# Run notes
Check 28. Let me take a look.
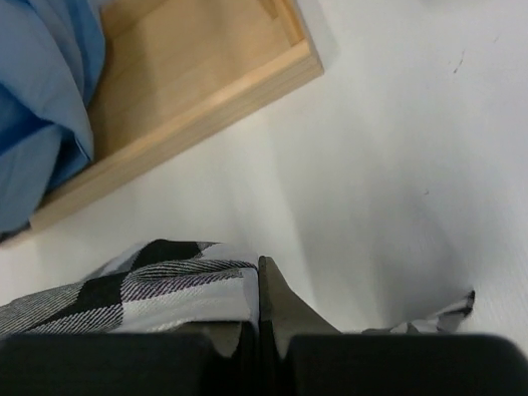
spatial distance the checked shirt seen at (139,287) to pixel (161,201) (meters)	0.421
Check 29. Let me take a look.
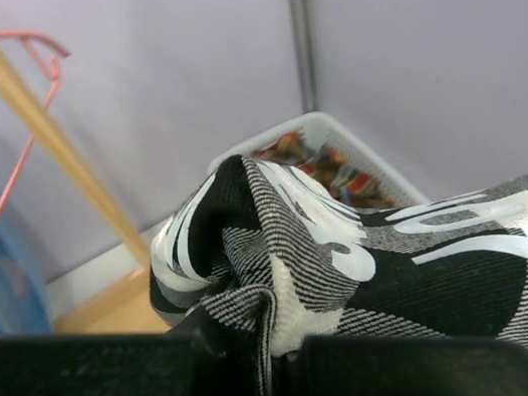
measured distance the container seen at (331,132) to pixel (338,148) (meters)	0.036
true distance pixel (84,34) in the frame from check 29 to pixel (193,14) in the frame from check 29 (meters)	0.158
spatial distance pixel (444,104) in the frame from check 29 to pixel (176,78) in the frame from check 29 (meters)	0.407
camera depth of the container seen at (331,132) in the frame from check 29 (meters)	0.751
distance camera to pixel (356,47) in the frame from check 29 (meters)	0.605
